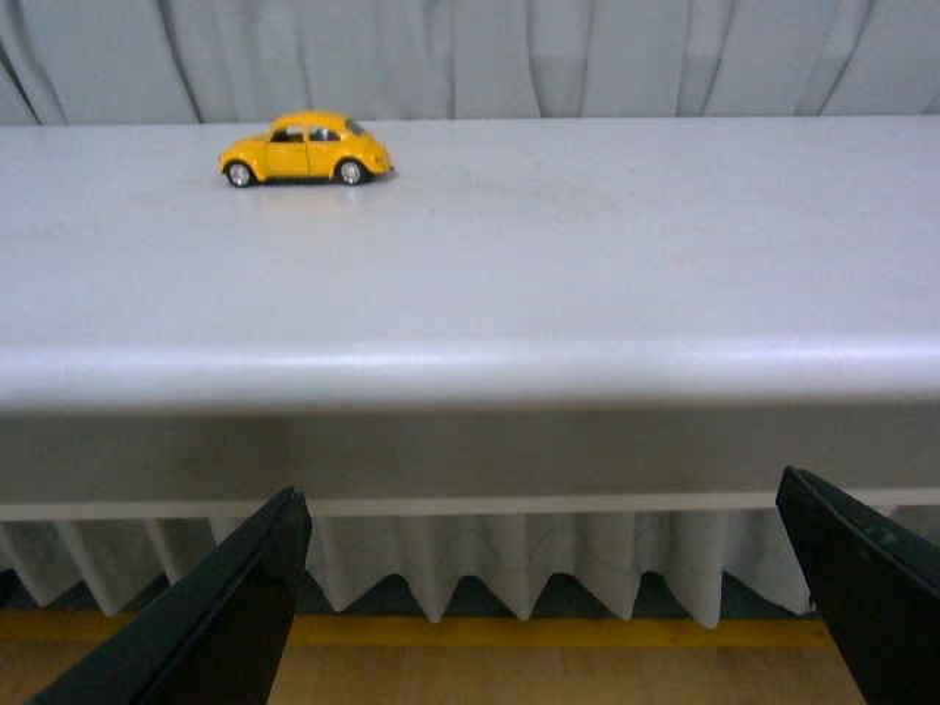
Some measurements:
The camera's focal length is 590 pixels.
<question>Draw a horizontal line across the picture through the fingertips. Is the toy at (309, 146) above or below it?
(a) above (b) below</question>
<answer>a</answer>
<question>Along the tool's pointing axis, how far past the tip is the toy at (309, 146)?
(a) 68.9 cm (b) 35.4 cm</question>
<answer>b</answer>
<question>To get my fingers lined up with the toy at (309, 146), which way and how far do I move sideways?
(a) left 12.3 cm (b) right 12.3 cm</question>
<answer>a</answer>
